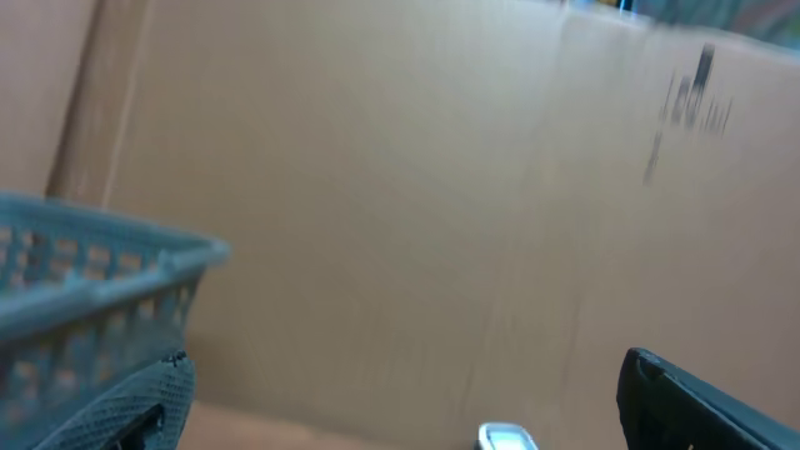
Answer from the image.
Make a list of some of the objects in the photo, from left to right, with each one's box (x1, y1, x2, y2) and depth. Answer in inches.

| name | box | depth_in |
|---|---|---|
| blue plastic basket | [0, 195, 229, 449] | 8.9 |
| brown cardboard box | [62, 0, 800, 449] | 25.6 |

